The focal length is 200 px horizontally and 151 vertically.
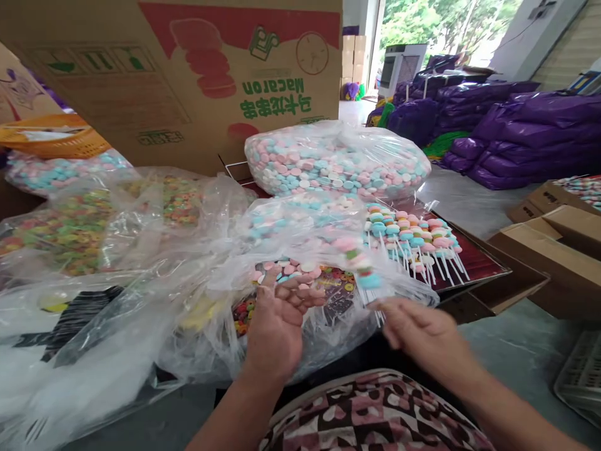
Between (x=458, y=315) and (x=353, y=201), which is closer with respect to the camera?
(x=353, y=201)

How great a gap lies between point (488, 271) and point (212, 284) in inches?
20.39

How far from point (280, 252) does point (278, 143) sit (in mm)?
337

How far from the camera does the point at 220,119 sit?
1.896 feet

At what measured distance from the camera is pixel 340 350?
35.3cm

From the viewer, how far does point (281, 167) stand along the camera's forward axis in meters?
0.482

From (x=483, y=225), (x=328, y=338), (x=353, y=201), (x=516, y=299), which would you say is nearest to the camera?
(x=328, y=338)

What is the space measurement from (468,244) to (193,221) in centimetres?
69.3

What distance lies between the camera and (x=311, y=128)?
567mm

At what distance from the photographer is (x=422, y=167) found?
19.14 inches

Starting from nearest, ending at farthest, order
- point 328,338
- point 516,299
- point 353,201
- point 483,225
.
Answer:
1. point 328,338
2. point 353,201
3. point 516,299
4. point 483,225

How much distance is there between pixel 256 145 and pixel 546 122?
72.32 inches

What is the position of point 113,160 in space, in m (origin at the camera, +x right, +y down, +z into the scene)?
(-0.528, -0.248, 0.633)

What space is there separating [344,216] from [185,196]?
17.80 inches

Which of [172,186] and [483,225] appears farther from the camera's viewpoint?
[483,225]

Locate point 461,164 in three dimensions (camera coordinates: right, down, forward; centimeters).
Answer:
(144.0, -72.7, 158.6)

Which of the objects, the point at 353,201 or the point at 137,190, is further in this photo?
the point at 137,190

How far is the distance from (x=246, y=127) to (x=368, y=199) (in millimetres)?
490

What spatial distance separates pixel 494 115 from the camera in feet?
4.368

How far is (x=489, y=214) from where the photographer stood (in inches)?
49.11

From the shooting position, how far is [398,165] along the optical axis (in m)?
0.461

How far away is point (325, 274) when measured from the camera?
39.2 cm

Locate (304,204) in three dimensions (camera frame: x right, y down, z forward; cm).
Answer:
(1.2, -6.6, 45.5)
